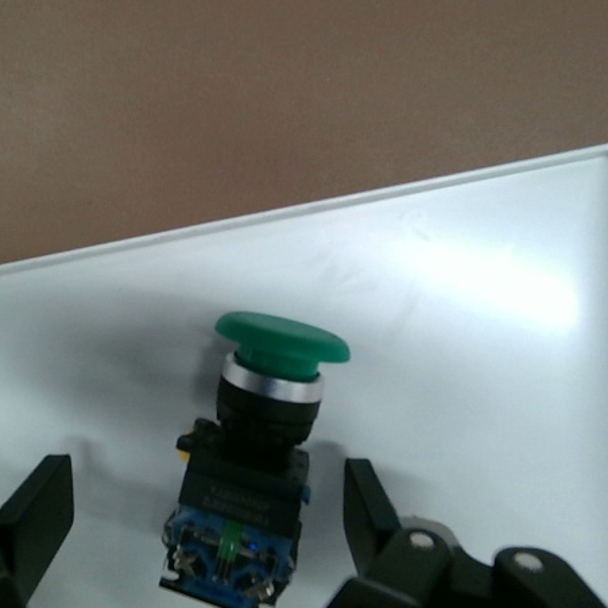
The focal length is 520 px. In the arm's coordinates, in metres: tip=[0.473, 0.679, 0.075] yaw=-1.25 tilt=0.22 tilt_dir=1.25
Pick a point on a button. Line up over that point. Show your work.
Button: at (262, 436)
Where the gripper would land: (212, 476)
Offset right in the image ≈ 0.017 m
Offset up in the image ≈ 0.017 m
Image right, in the arm's axes = (cos(yaw), sin(yaw)) = (cos(-1.25), sin(-1.25)) = (0.315, -0.949)
Image up, in the arm's axes = (-sin(yaw), cos(yaw)) = (0.949, 0.315)
Move = offset right × image right + offset up × image up = 0.017 × (0.315, -0.949) + 0.017 × (0.949, 0.315) = (0.021, -0.011) m
Goal = tip + move = (0.473, 0.679) + (0.021, -0.011) = (0.494, 0.668) m
Length of the move = √(0.021² + (-0.011)²) = 0.024 m
Lined up to begin with (within 0.02 m)? 0.024 ≥ 0.02, so no
